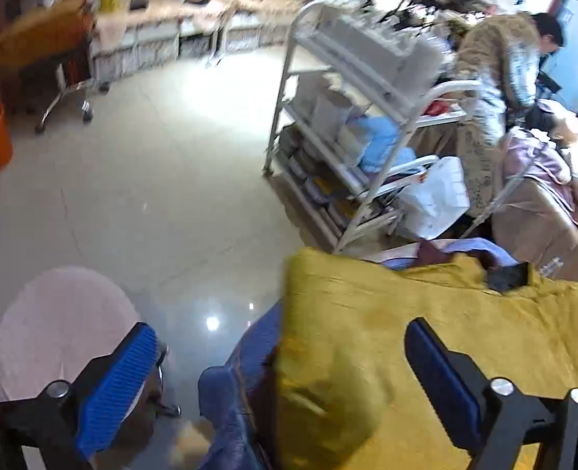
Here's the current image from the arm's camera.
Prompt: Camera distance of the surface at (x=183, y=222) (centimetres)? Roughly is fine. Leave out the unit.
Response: 119

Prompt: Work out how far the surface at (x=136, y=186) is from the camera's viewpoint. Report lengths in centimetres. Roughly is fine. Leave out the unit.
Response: 124

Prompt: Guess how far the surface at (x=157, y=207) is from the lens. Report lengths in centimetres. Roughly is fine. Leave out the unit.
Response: 121

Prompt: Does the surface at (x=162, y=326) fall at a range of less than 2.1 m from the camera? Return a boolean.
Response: True

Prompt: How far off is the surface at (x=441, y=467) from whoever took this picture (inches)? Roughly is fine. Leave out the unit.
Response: 5

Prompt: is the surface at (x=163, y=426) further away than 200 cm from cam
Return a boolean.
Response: False

